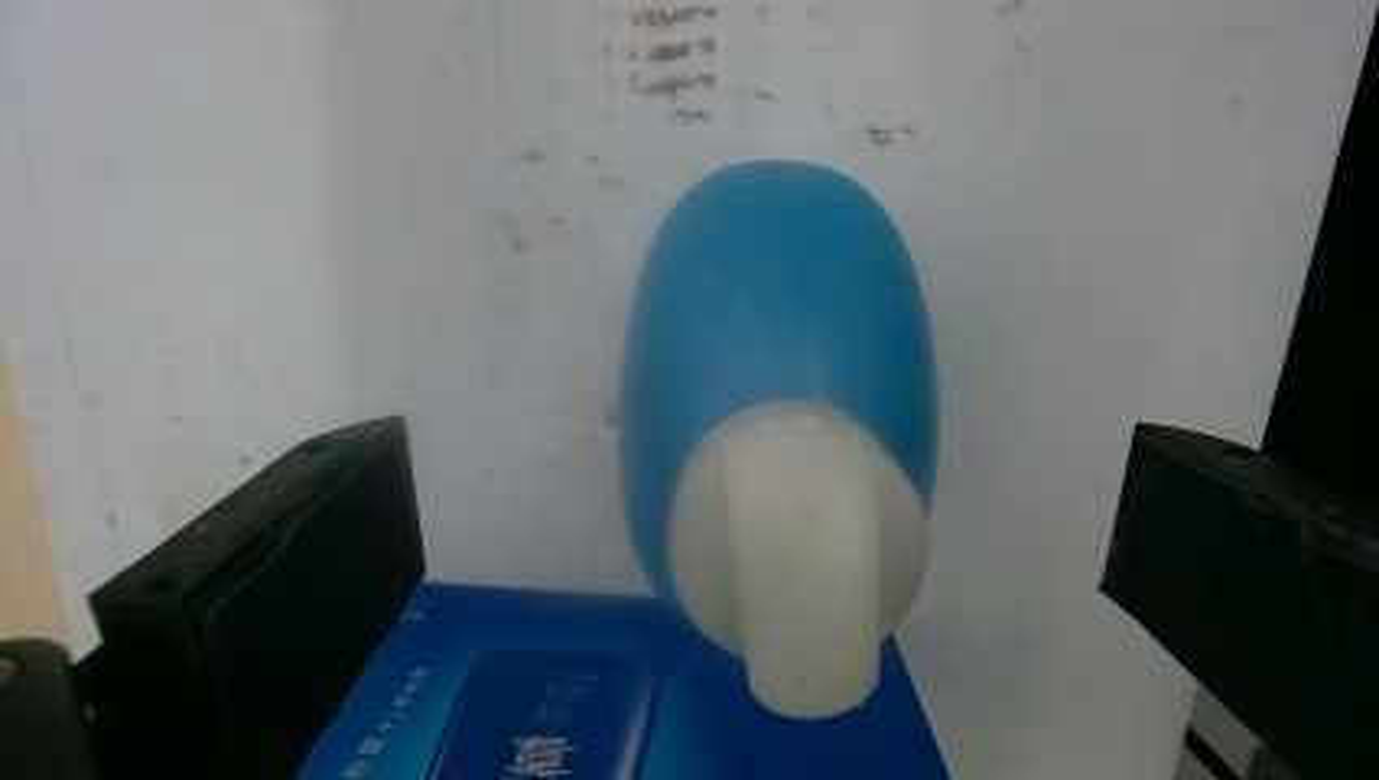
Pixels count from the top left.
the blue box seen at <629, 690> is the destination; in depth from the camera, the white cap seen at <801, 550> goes farther
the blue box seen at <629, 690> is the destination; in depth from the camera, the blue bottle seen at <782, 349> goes farther
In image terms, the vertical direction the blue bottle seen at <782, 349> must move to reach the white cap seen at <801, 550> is down.
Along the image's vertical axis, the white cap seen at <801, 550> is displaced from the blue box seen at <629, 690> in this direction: up.
